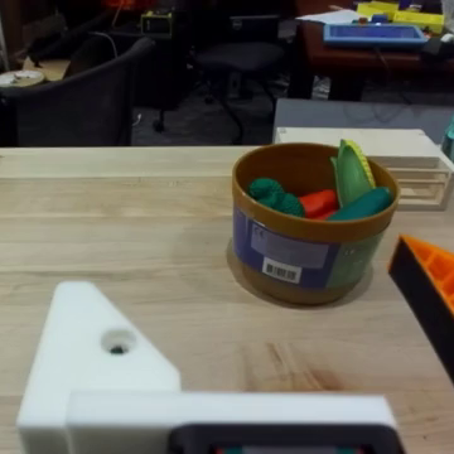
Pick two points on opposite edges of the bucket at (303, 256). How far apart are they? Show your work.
True span ~ 12.2 cm
Edges: (233, 223), (389, 223)
Span in the image = 389 - 233 = 156 px
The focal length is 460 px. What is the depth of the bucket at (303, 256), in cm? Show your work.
Distance from the camera = focal length * true span / span in the image = 460 * 12.2 / 156 = 36.0 cm
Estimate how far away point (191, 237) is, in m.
0.486
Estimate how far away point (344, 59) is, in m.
1.395
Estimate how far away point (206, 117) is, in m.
2.914
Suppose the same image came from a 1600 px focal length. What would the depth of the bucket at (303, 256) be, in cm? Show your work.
Distance from the camera = focal length * true span / span in the image = 1600 * 12.2 / 156 = 125.1 cm
